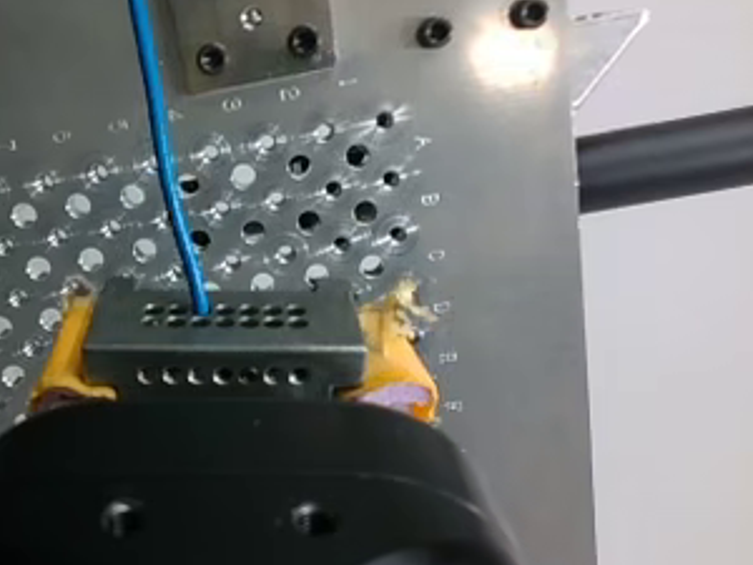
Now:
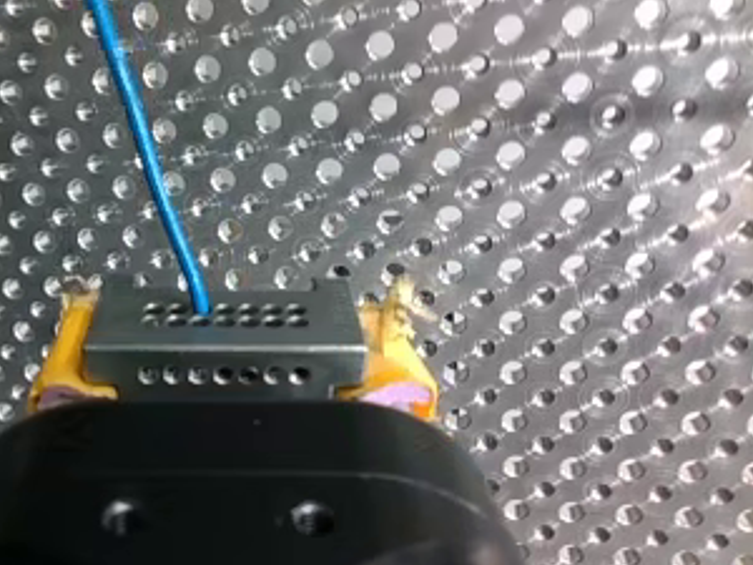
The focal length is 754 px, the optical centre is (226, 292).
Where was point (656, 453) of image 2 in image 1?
out of view
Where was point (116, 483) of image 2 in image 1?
on the gripper
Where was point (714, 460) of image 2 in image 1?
out of view
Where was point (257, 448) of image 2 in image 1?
on the gripper
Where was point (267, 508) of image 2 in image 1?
on the gripper
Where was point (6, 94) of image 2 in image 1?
out of view
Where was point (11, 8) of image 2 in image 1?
out of view
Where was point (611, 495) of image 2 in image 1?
out of view
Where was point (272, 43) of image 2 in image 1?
out of view
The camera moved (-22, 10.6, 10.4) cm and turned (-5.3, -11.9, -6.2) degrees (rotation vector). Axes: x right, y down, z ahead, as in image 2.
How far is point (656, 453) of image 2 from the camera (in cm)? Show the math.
Match in image 1: out of view, so can't triangulate
Depth: about 27.5 cm
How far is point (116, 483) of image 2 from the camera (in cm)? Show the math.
Match in image 1: it moves with the camera, so can't triangulate
Depth: about 7.7 cm
